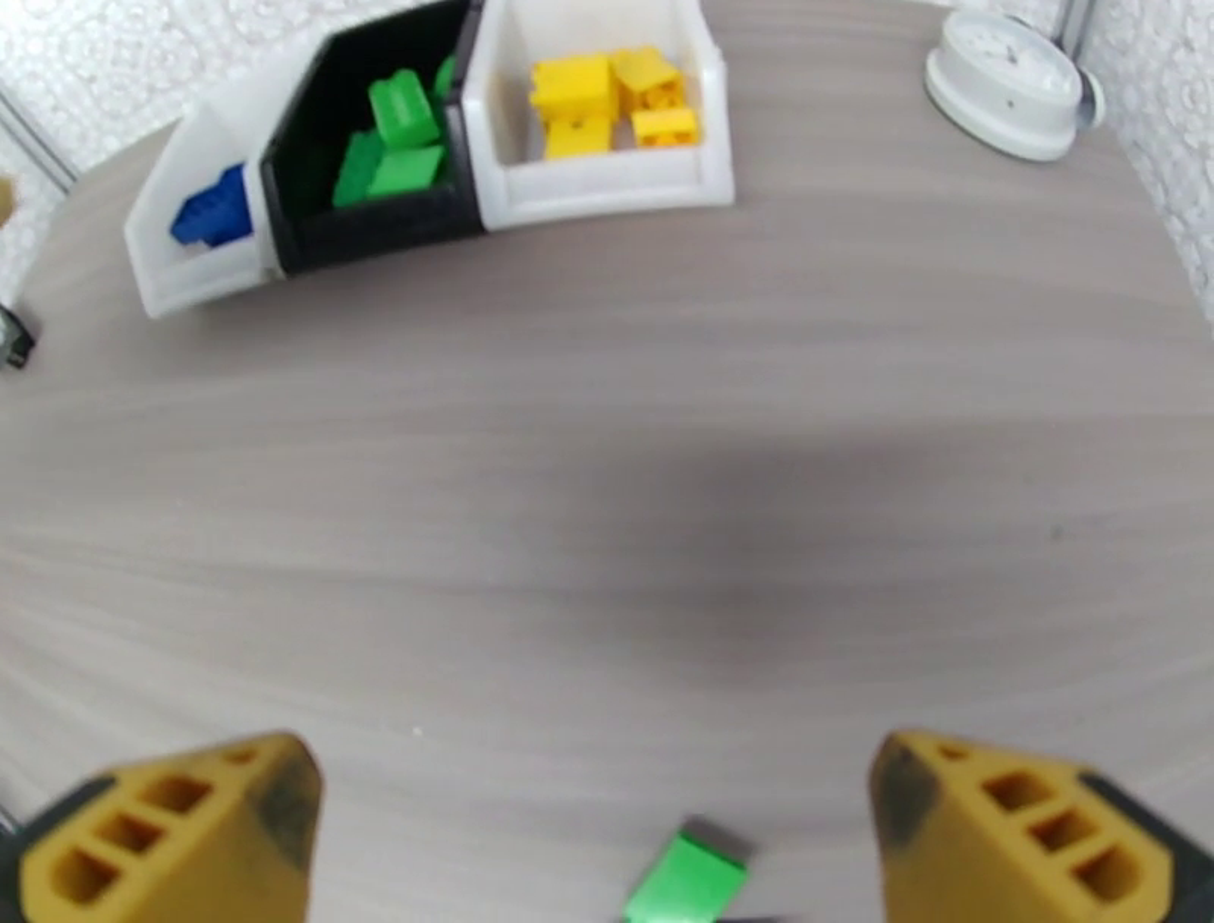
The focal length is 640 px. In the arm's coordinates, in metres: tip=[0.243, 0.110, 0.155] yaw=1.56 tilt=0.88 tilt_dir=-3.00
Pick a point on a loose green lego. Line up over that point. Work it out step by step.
Loose green lego: pixel (688, 882)
Where the gripper would land: (679, 739)
Offset right in the picture ≈ 0.005 m
Offset up in the picture ≈ -0.056 m
Picture right, in the arm's axes = (cos(yaw), sin(yaw)) = (cos(1.56), sin(1.56)) = (0.011, 1.000)
Picture up, in the arm's axes = (-sin(yaw), cos(yaw)) = (-1.000, 0.011)
Move = offset right × picture right + offset up × picture up = 0.005 × (0.011, 1.000) + (-0.056) × (-1.000, 0.011) = (0.056, 0.004) m
New position = tip + move = (0.243, 0.110) + (0.056, 0.004) = (0.299, 0.114) m
Length of the move = √(0.056² + 0.004²) = 0.056 m
Already lined up (within 0.02 m)? 0.056 ≥ 0.02, so no
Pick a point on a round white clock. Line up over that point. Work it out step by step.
Round white clock: pixel (1009, 85)
Where the gripper would land: (679, 739)
Offset right in the picture ≈ 0.229 m
Offset up in the picture ≈ 0.312 m
Picture right, in the arm's axes = (cos(yaw), sin(yaw)) = (cos(1.56), sin(1.56)) = (0.011, 1.000)
Picture up, in the arm's axes = (-sin(yaw), cos(yaw)) = (-1.000, 0.011)
Move = offset right × picture right + offset up × picture up = 0.229 × (0.011, 1.000) + 0.312 × (-1.000, 0.011) = (-0.309, 0.232) m
New position = tip + move = (0.243, 0.110) + (-0.309, 0.232) = (-0.066, 0.342) m
Length of the move = √((-0.309)² + 0.232²) = 0.386 m
Already lined up (within 0.02 m)? 0.386 ≥ 0.02, so no
